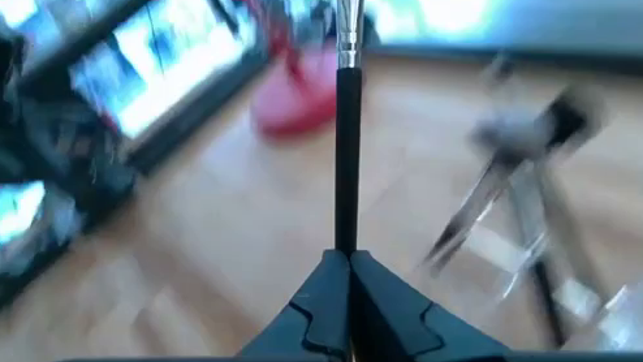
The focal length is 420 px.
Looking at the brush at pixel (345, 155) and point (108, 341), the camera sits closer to the brush at pixel (345, 155).
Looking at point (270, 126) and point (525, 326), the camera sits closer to point (525, 326).
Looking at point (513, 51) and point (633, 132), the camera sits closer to point (633, 132).
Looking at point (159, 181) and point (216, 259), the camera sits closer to point (216, 259).
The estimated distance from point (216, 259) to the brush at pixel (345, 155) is 31.5 centimeters.
